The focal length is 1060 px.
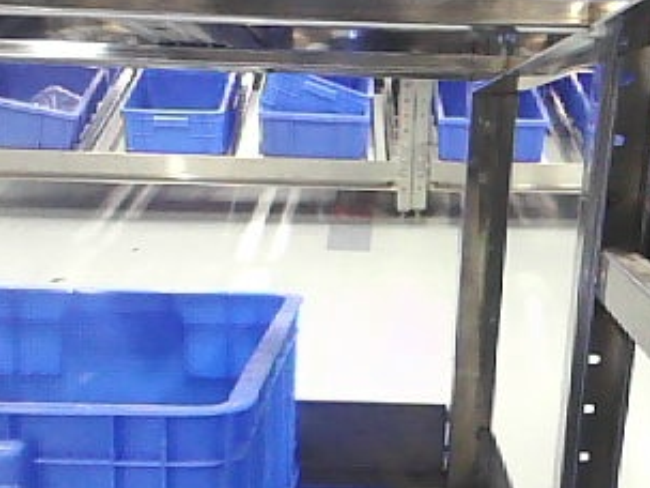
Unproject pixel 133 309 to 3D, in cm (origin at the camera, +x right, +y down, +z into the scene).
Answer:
(-17.6, 6.1, 98.8)

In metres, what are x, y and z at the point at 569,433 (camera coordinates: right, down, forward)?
(0.204, 0.158, 0.862)

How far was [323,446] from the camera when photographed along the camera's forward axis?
3.075 ft

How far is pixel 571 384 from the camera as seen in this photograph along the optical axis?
0.859 meters

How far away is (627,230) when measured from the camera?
811 mm

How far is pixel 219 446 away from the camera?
21.75 inches

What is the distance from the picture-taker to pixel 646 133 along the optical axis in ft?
2.627

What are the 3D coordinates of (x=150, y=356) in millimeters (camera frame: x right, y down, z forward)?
(-157, 102, 966)

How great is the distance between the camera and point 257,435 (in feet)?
2.010

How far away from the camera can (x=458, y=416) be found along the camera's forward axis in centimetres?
92.2

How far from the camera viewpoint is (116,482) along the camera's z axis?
55.3cm

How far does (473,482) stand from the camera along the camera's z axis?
0.927 m
